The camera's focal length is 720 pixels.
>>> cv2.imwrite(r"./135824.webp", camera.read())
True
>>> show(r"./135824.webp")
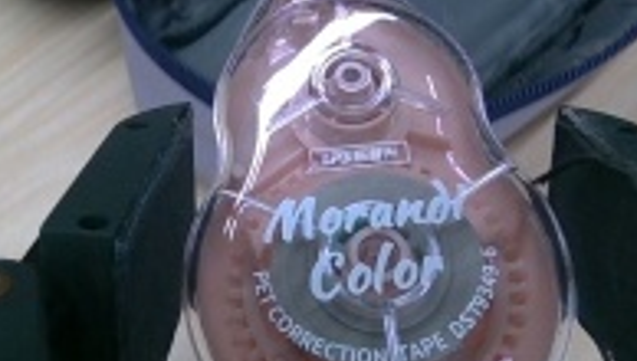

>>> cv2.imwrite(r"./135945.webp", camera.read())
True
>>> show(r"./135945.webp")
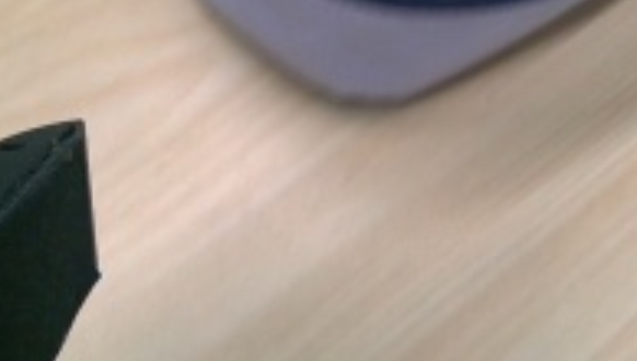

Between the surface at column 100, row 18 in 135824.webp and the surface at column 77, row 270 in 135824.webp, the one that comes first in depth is the surface at column 77, row 270 in 135824.webp.
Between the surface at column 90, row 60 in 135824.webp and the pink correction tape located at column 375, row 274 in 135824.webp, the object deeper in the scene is the surface at column 90, row 60 in 135824.webp.
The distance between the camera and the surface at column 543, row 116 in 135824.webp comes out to 8.5 in.
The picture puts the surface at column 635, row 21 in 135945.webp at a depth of 8.7 in.
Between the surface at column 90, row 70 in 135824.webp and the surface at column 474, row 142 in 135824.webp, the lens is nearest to the surface at column 474, row 142 in 135824.webp.
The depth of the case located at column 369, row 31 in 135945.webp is 6.8 in.
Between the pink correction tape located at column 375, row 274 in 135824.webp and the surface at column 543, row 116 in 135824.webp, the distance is 6.0 in.
